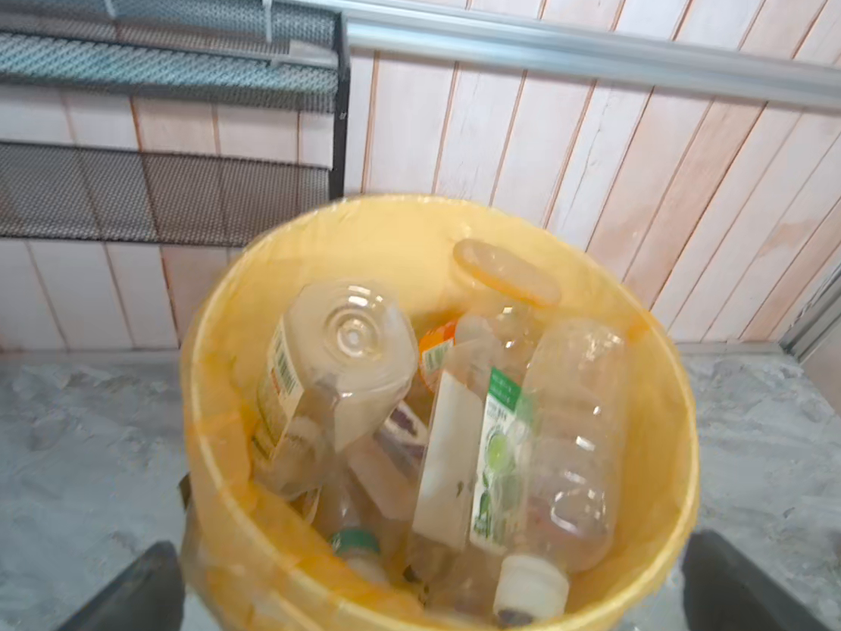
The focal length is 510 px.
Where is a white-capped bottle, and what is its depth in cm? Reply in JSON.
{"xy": [576, 375], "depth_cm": 29.2}
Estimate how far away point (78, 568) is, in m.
0.430
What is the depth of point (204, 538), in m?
0.223
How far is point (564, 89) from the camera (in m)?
0.503
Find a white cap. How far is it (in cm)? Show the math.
Pixel: (531, 598)
Edge pixels: (498, 586), (566, 601)
Size in pixels = √((566 - 498)² + (601 - 586)²) = 70 px
Actual size ≈ 2.9 cm
Distance from the camera = focal length · actual size / size in pixels = 510 · 2.9 / 70 = 21.1 cm
